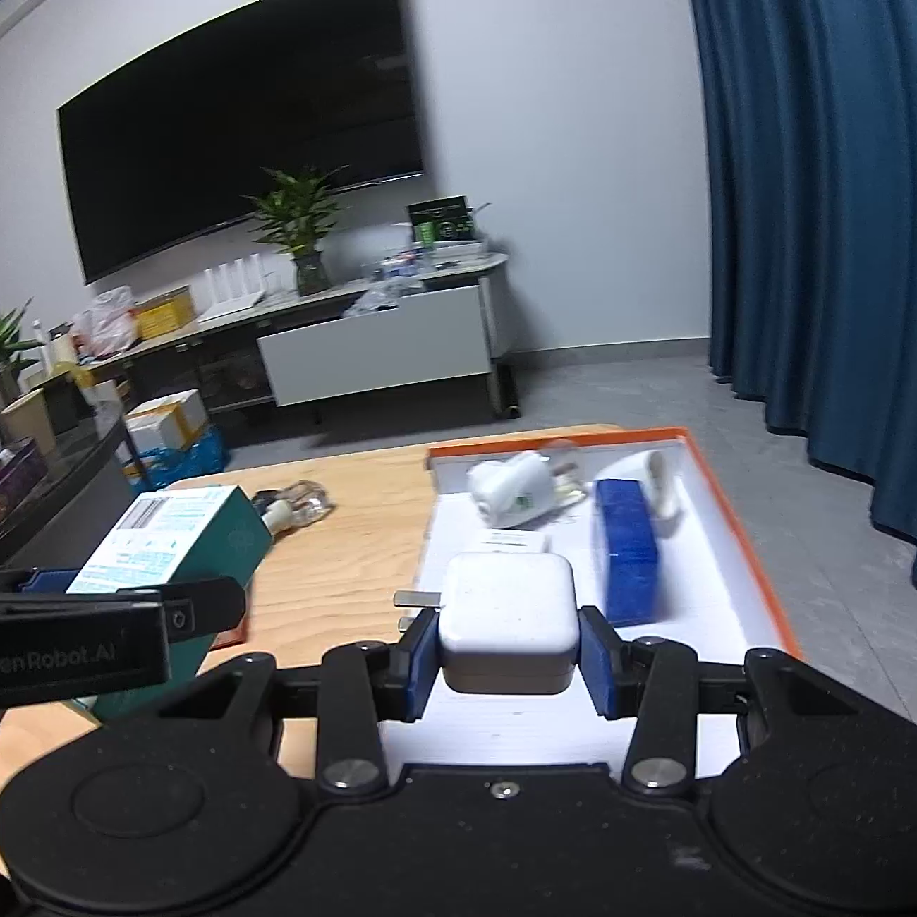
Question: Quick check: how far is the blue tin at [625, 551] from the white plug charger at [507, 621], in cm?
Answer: 20.6

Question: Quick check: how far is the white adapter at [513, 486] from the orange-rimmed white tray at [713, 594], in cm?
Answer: 17.4

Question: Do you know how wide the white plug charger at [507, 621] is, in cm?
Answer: 3.3

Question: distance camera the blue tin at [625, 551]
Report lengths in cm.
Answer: 31.3

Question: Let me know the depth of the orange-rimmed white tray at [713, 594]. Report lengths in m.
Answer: 0.348

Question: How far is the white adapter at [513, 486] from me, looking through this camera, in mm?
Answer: 412

